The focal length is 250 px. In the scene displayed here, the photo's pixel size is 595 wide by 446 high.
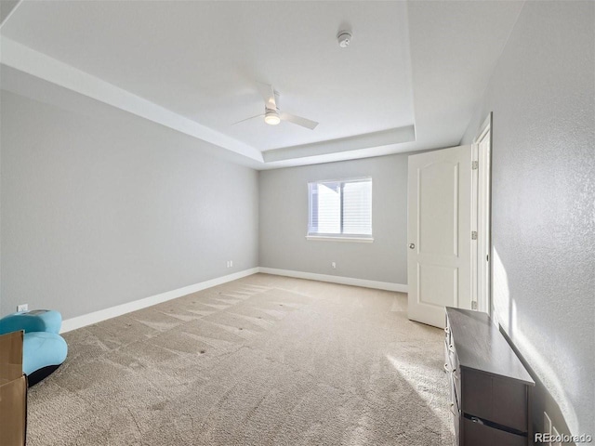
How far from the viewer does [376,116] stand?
3.45 meters

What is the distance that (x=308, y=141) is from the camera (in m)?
4.56

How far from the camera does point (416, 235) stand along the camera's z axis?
319 cm

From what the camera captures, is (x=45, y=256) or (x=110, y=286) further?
(x=110, y=286)

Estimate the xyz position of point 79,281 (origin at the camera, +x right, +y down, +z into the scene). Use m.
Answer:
(-2.60, 0.69, 3.00)

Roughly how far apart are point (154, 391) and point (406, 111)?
396cm

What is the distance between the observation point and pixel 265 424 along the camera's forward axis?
1.57 meters

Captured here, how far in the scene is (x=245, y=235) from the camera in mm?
5656

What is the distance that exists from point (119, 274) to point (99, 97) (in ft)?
7.14

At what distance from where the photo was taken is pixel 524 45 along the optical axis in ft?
4.45

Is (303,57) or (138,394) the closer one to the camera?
(138,394)

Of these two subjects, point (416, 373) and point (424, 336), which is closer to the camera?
point (416, 373)

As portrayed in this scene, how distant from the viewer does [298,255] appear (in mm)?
5543

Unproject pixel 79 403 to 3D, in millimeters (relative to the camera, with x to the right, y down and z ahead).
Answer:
(-1518, 1259, 1748)

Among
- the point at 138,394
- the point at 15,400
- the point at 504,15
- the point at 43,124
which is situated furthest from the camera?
the point at 43,124

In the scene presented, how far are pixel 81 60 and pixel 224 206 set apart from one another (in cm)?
305

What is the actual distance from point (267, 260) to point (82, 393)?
4.20 meters

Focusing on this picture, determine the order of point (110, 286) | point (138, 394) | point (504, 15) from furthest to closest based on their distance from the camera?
point (110, 286)
point (138, 394)
point (504, 15)

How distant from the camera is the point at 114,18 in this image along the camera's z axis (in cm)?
179

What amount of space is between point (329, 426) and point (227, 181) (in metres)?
4.45

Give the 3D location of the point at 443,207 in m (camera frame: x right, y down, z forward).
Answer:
(1.72, -0.18, 2.95)

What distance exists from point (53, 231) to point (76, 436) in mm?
2258

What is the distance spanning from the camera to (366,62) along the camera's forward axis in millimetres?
2262
